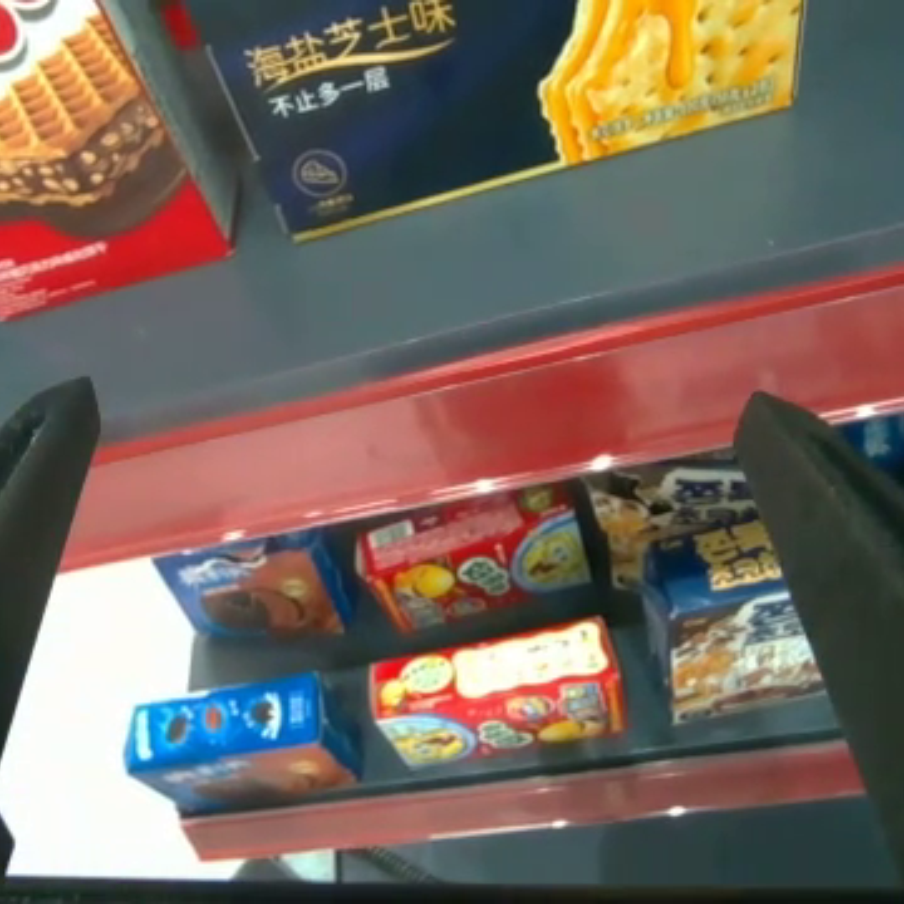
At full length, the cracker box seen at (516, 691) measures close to 14.4 cm.
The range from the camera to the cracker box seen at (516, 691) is 48.1 cm.
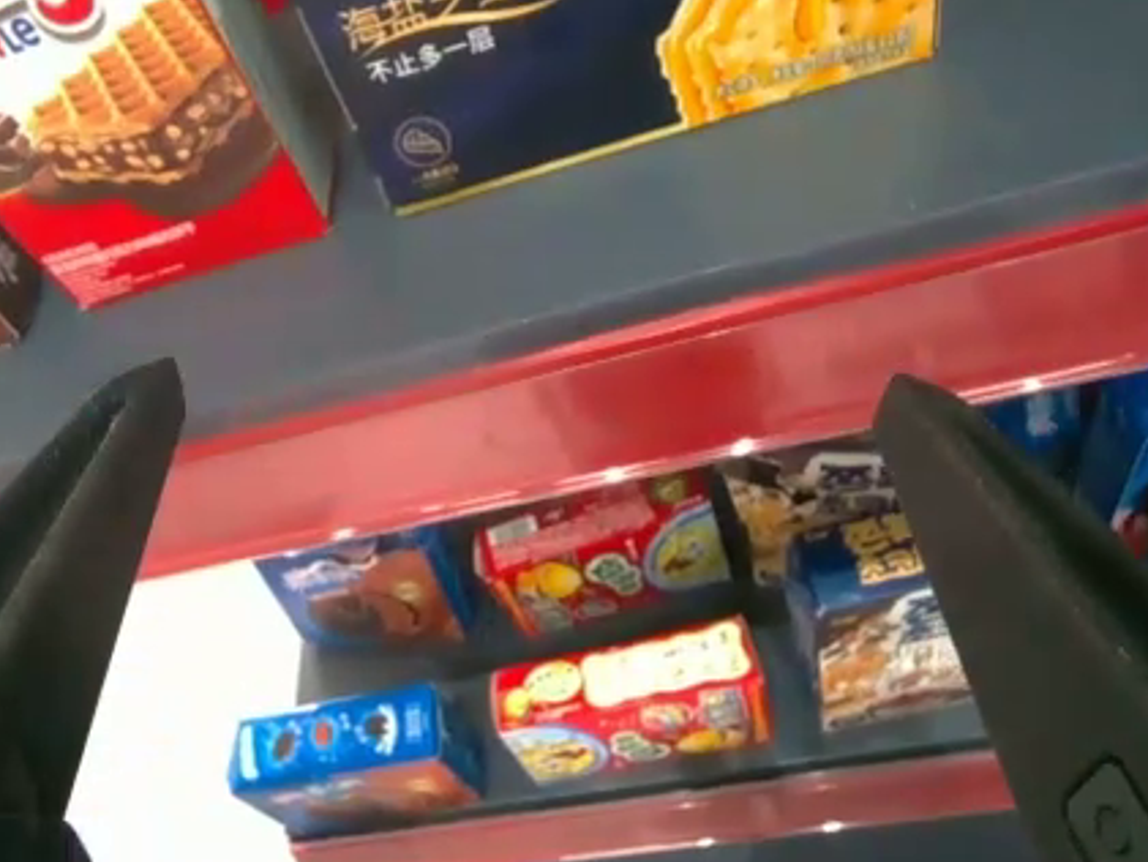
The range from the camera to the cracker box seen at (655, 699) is 47.8 cm.
